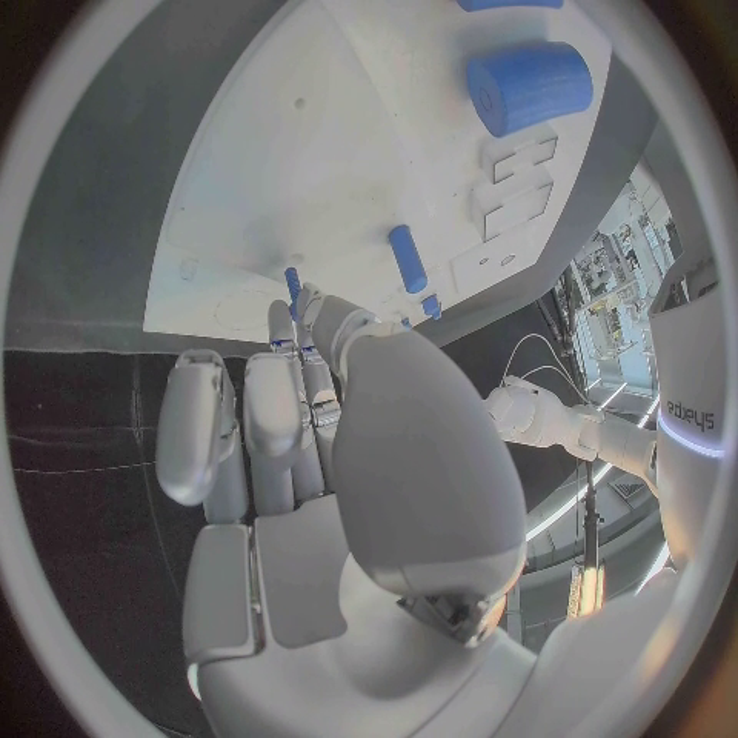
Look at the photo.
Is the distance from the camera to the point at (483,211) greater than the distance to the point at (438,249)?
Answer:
no
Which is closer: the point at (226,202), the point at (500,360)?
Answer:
point at (226,202)
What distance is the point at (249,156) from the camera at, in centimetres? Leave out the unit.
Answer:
6.5
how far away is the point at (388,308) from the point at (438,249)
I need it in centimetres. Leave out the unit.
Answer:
10.9
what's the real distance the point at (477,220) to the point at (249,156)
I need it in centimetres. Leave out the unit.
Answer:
16.8
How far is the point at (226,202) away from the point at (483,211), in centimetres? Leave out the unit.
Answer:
17.0
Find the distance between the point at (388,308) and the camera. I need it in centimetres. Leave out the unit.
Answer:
28.1
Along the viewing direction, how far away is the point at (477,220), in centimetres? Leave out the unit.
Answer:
14.2
